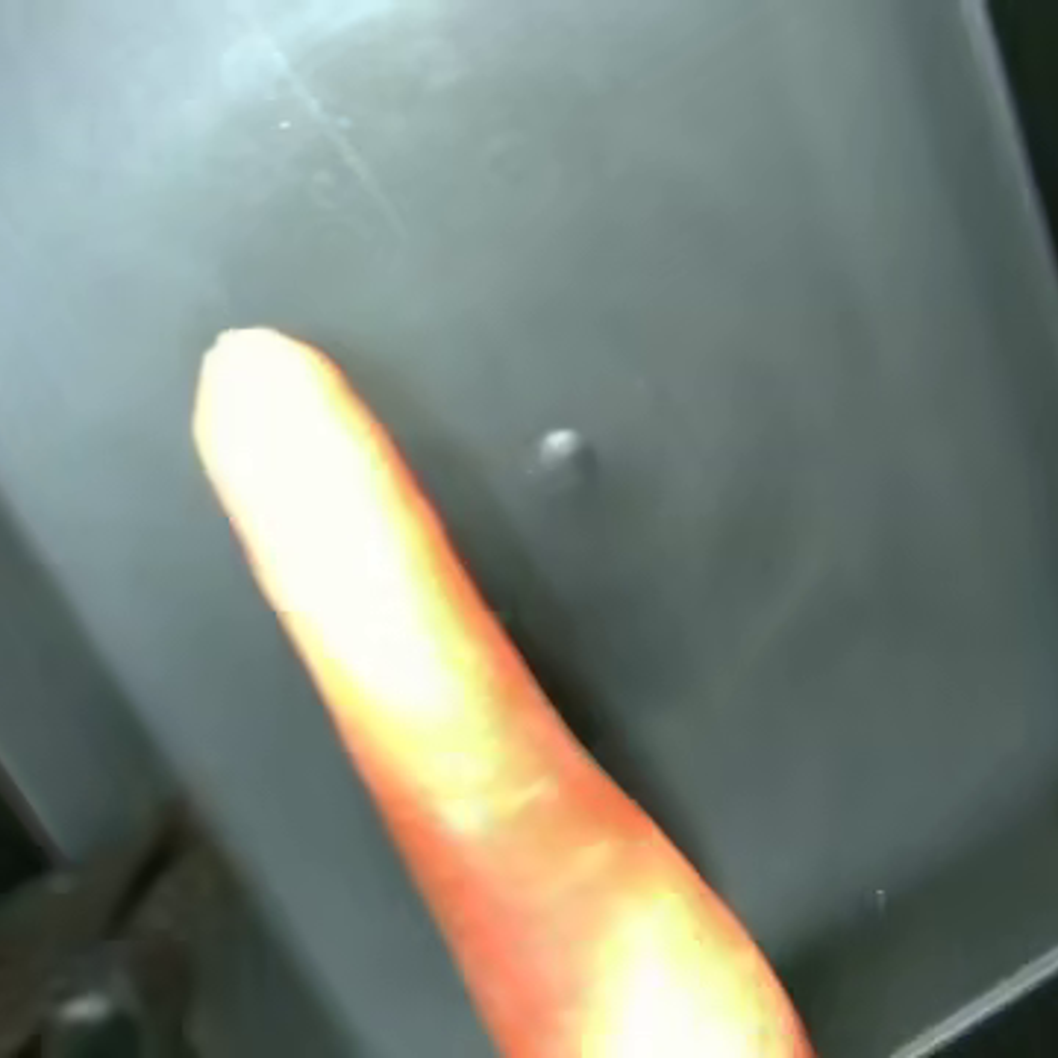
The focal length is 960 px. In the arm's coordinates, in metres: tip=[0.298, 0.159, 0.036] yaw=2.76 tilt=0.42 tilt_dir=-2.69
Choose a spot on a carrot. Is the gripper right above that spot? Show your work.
Carrot: pixel (609, 959)
Spot straight below the gripper: (599, 791)
Error right in the image ≈ 0.000 m
Error up in the image ≈ -0.019 m
Image right, in the arm's axes = (cos(yaw), sin(yaw)) = (cos(2.76), sin(2.76)) = (-0.928, 0.372)
Image up, in the arm's axes = (-sin(yaw), cos(yaw)) = (-0.372, -0.928)
Move = error right * image right + error up * image up = 0.000 * (-0.928, 0.372) + (-0.019) * (-0.372, -0.928) = (0.007, 0.018) m
Goal = tip + move = (0.298, 0.159) + (0.007, 0.018) = (0.305, 0.177) m
Length of the move = sqrt(0.007^2 + 0.018^2) = 0.019 m
Lined up (within 0.02 m)? 0.019 < 0.02, so yes
